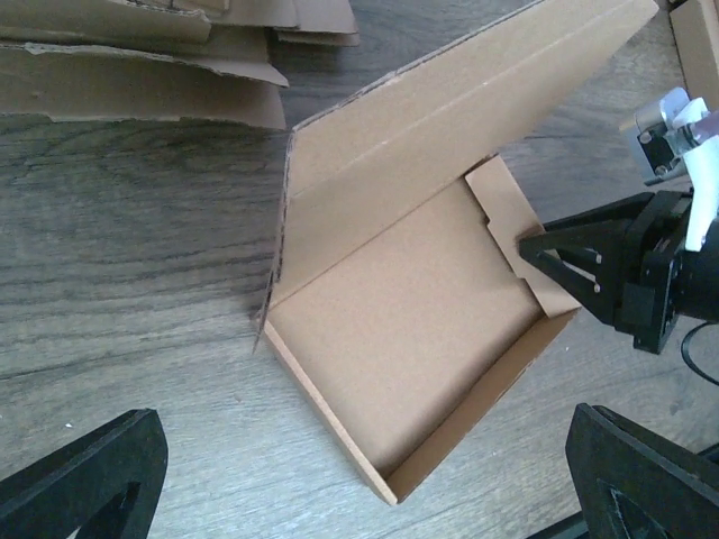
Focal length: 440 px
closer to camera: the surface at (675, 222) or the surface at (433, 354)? surface at (675, 222)
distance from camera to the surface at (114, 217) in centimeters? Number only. 24.2
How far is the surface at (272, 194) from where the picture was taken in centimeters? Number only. 27.8
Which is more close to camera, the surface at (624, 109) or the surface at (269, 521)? surface at (269, 521)
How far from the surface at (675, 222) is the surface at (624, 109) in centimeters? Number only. 23.4
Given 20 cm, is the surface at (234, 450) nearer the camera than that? No.
